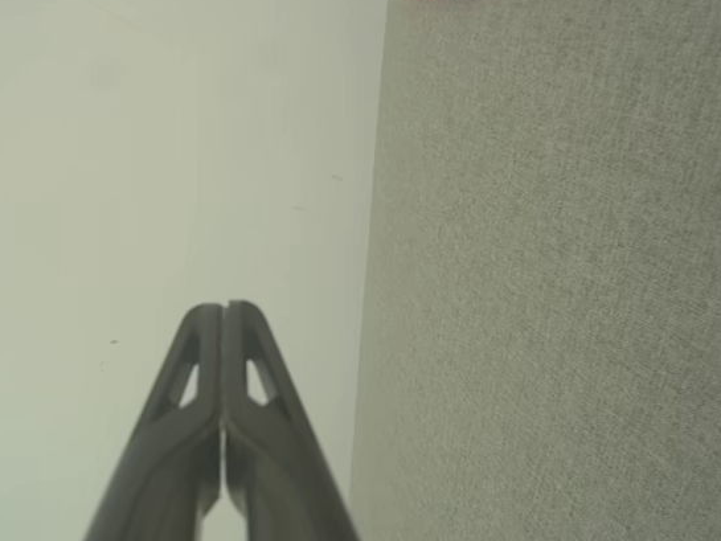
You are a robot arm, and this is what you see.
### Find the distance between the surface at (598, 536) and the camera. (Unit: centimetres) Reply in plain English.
The surface at (598, 536) lies at roughly 23.4 centimeters from the camera.

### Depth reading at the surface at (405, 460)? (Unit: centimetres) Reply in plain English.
By my estimate, the surface at (405, 460) is 41.2 centimeters from the camera.

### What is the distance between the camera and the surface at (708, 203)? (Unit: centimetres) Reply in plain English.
The surface at (708, 203) lies at roughly 19.7 centimeters from the camera.

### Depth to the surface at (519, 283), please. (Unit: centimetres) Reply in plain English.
Seen from the camera, the surface at (519, 283) lies at a depth of 28.7 centimeters.

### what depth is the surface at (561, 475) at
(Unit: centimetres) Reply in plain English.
The z-distance from the camera to the surface at (561, 475) is 25.5 centimeters.

